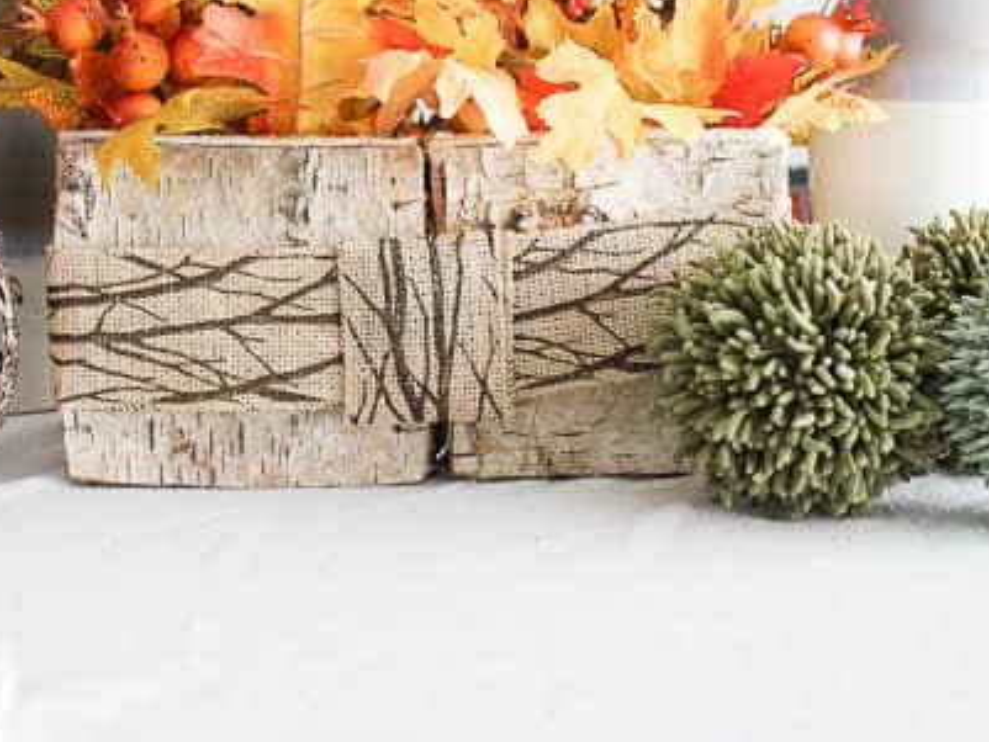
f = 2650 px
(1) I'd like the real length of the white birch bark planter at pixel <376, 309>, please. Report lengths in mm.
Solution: 312 millimeters
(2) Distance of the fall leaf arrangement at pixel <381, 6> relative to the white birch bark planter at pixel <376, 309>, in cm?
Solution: 12.8 centimeters
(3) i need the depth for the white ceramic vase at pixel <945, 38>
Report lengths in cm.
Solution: 119.7 centimeters
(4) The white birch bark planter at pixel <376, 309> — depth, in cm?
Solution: 110.8 centimeters
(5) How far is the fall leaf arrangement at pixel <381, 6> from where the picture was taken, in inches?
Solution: 44.2 inches
